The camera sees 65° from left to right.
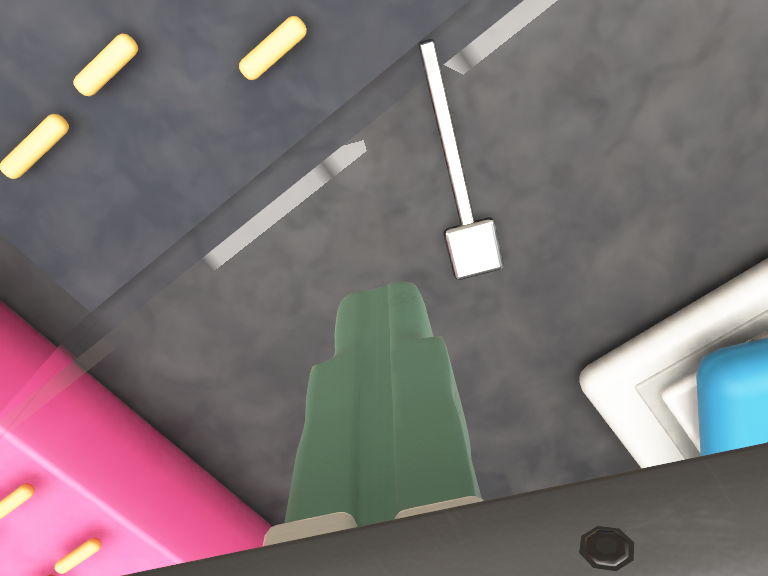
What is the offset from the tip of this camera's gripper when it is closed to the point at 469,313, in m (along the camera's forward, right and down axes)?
(0.296, 0.063, 0.011)

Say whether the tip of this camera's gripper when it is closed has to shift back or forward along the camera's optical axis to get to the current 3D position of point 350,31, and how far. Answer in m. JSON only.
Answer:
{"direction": "forward", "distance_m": 0.203}

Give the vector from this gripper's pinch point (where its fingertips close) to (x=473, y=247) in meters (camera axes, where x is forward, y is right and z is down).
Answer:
(0.264, 0.061, -0.036)

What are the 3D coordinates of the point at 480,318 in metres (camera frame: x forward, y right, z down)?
(0.451, 0.072, 0.023)

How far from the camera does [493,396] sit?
48.2cm

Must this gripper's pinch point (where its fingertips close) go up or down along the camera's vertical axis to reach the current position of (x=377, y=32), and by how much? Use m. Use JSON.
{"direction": "up", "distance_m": 0.158}

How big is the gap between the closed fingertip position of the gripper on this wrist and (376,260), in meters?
0.277

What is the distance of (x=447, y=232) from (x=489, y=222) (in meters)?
0.029

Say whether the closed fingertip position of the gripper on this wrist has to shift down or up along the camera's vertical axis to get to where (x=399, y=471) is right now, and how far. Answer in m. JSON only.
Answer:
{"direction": "down", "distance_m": 0.018}

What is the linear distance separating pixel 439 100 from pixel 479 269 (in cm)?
11.9

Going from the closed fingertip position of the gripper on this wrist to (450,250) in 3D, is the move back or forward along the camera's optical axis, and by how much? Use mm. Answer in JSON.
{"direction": "forward", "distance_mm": 266}

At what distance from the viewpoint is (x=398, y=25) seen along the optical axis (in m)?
0.355

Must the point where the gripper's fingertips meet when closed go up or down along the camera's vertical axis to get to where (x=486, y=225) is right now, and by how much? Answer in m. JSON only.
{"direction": "up", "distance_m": 0.051}

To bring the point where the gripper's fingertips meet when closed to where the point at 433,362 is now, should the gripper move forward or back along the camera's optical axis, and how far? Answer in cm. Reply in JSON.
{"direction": "back", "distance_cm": 4.1}

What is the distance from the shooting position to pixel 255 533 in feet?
1.673

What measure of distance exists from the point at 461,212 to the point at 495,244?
0.033 m

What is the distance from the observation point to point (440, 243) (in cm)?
42.4

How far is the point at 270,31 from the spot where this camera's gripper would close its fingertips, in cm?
26.5

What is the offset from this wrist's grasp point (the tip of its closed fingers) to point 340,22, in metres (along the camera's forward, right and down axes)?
(0.201, -0.026, -0.163)

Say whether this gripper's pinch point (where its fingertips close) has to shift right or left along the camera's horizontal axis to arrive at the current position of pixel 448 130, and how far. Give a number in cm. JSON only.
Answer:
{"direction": "right", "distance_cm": 4.0}
